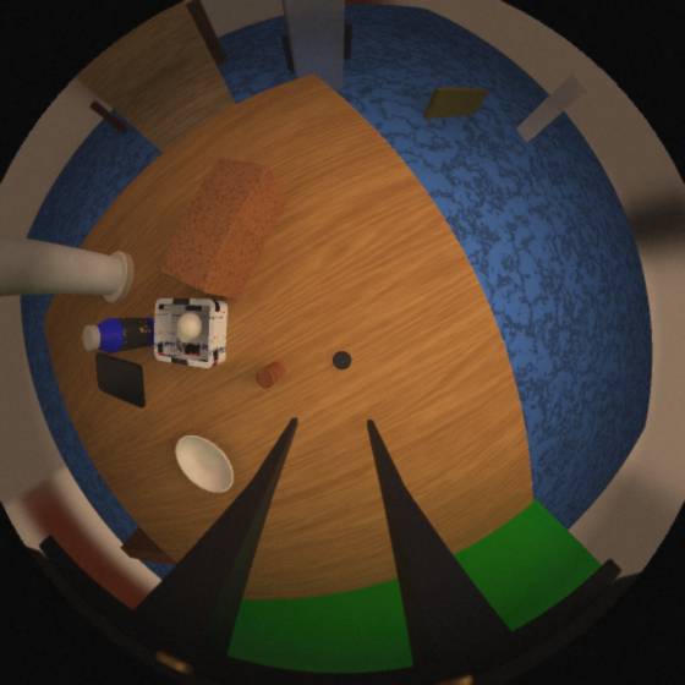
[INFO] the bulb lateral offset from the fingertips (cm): 18.4 left
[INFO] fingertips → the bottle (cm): 29.2
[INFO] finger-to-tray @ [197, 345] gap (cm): 25.2
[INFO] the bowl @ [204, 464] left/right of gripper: left
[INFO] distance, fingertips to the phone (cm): 41.6
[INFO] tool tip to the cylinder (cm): 13.1
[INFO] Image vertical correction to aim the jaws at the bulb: up
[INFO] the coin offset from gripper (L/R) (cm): 0.6 right
